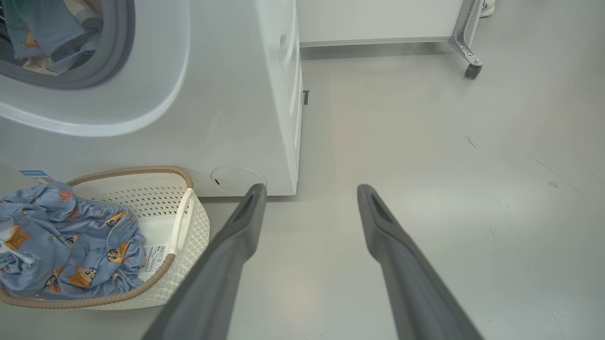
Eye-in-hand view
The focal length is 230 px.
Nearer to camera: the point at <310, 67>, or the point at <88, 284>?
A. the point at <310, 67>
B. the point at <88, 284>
B

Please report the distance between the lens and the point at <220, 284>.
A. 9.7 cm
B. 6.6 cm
B

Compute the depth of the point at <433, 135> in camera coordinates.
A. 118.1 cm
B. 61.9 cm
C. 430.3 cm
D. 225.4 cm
B

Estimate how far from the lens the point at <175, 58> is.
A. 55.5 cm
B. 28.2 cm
B

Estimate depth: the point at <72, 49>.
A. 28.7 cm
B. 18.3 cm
A

